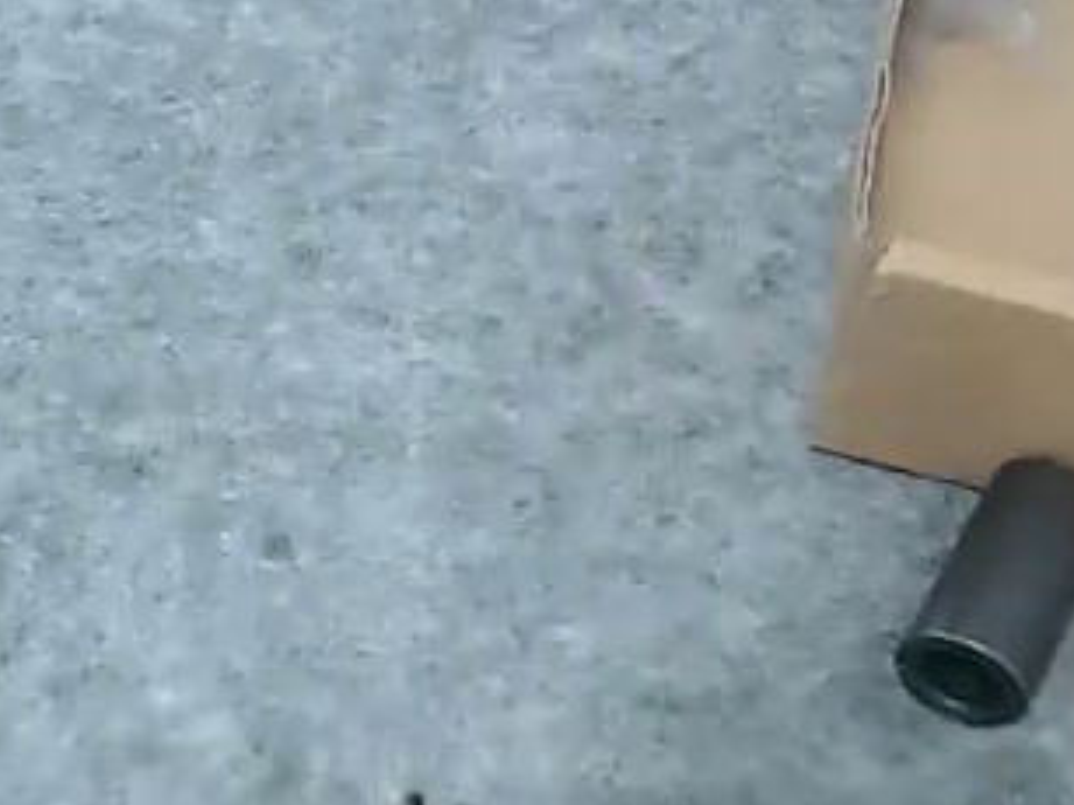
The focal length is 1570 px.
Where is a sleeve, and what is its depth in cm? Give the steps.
Location: (1002, 589)
Edge pixels: (944, 716), (1069, 466)
Size in pixels = √((1069 − 944)² + (716 − 466)²) = 280 px
True size ≈ 3.7 cm
Depth = focal length × true size / size in pixels = 1570 × 3.7 / 280 = 20.7 cm
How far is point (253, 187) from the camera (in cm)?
23.1
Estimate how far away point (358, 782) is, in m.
0.188
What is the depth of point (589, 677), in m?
0.198
